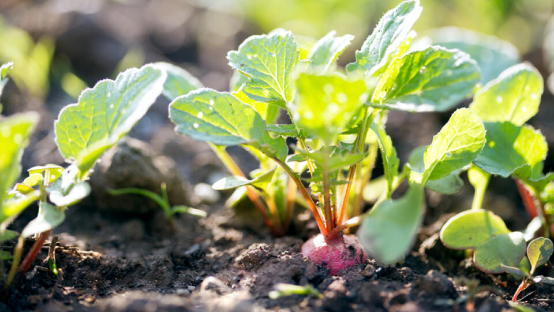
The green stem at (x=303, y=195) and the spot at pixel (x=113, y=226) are 10.3 cm apart.
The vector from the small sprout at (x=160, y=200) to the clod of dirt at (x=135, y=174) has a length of 2.6 cm.
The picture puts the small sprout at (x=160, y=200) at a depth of 27.0 cm.
